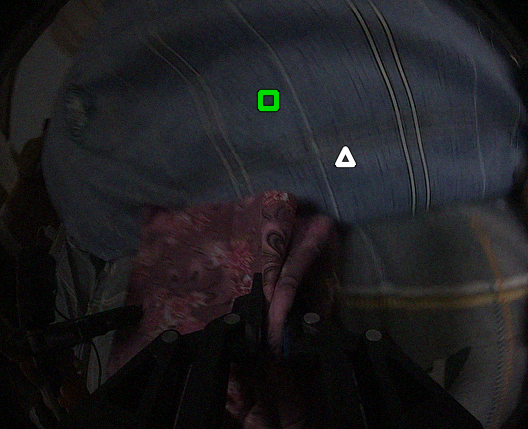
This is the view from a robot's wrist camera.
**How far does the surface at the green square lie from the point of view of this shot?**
12.3 cm

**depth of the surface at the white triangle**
12.9 cm

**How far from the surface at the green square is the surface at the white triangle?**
6.7 cm

